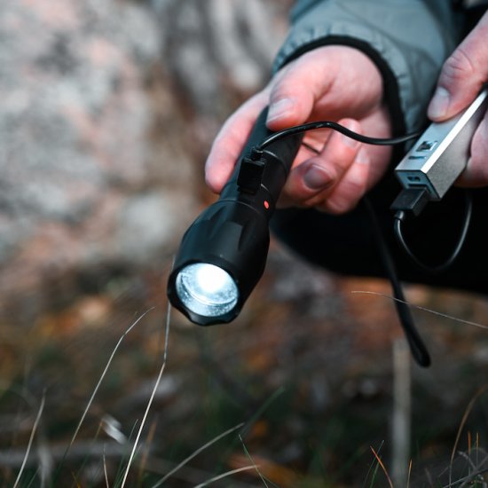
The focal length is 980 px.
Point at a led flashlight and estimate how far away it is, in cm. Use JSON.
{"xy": [232, 234], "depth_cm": 39.8}
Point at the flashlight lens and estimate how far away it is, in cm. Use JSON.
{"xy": [207, 289], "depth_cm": 41.8}
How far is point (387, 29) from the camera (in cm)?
52.8
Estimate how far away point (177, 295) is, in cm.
41.4
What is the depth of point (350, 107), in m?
0.526
